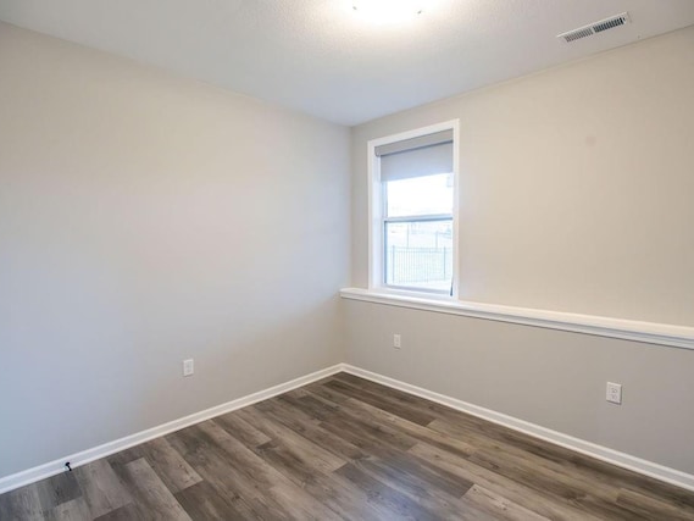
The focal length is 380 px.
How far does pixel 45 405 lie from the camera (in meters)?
2.23

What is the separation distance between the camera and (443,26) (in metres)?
2.06

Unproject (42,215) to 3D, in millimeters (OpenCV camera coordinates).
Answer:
(-1724, -255, 2186)

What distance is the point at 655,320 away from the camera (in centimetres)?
223

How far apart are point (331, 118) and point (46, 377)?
2.93 metres

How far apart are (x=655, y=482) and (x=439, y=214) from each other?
226 centimetres

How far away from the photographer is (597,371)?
7.64ft

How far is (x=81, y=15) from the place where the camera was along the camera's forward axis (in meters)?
1.99

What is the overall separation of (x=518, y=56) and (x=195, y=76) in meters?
2.17

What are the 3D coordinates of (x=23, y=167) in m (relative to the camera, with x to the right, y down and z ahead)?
(-1.77, -0.51, 2.12)

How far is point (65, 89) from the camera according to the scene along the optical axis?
223cm

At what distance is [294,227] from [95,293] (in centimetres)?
160

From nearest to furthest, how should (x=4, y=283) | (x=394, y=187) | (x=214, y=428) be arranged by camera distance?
(x=4, y=283), (x=214, y=428), (x=394, y=187)

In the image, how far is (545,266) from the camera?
266cm

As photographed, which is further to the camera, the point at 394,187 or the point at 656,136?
the point at 394,187

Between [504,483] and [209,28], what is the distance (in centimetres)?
298

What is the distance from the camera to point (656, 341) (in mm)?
2101

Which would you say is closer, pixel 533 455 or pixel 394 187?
pixel 533 455

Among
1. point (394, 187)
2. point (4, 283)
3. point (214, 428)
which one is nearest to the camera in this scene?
point (4, 283)

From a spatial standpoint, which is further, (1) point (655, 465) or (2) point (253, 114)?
(2) point (253, 114)

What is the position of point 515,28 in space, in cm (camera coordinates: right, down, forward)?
(92, -127, 207)

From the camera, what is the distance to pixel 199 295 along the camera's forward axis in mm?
2854

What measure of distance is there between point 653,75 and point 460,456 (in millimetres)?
2531
